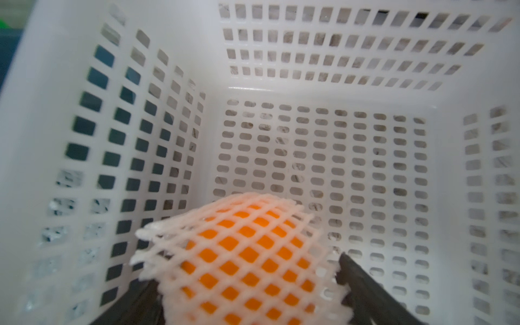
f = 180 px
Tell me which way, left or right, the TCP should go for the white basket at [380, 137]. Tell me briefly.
That's right.
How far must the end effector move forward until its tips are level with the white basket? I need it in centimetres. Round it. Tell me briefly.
I'd say 8 centimeters.
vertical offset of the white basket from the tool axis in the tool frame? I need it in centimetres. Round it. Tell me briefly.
Nudge it 4 centimeters up.
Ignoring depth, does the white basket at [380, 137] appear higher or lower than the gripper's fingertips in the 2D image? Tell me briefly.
In the 2D image, the white basket at [380, 137] appears higher than the gripper's fingertips.
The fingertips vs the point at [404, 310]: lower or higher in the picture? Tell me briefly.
In the picture, the fingertips appear higher than the point at [404, 310].
